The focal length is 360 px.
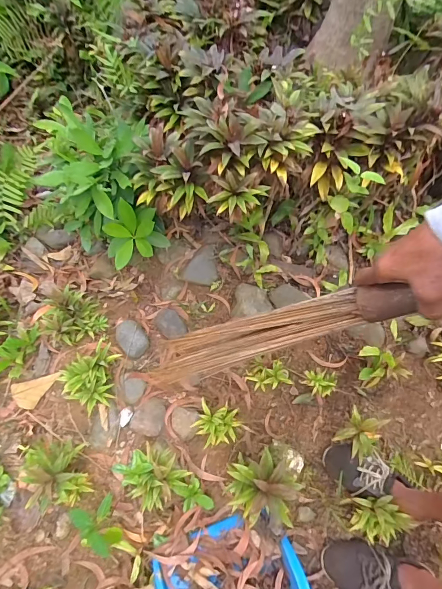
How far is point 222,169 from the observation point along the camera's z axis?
29.89 inches

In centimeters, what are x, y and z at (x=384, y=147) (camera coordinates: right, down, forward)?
(36.0, -32.4, 80.6)

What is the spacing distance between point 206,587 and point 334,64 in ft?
5.068

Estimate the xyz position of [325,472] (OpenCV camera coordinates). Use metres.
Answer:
(0.262, 0.447, 0.917)

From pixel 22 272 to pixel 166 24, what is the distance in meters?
0.882

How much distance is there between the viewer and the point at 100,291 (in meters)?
1.143

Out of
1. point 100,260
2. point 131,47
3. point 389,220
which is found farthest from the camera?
point 100,260

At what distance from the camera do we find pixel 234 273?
45.78 inches

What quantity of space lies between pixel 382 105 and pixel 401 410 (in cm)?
77.7

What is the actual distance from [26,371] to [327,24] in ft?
4.620

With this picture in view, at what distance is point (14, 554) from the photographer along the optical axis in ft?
2.686

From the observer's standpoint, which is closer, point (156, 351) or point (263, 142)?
point (263, 142)

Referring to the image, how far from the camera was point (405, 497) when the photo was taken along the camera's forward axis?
0.811m

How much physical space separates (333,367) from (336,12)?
1097 millimetres

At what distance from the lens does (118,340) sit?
1.049m

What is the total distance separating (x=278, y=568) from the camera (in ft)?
2.591

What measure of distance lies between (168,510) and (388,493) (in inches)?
20.04

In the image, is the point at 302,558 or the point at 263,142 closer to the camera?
the point at 263,142

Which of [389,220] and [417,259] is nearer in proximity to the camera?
[417,259]

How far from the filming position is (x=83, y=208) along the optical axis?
3.189ft

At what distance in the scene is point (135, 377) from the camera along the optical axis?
3.265ft

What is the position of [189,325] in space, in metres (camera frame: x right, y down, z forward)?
(-0.099, 0.097, 1.129)

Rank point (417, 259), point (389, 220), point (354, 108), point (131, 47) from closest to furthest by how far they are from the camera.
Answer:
point (417, 259)
point (354, 108)
point (131, 47)
point (389, 220)
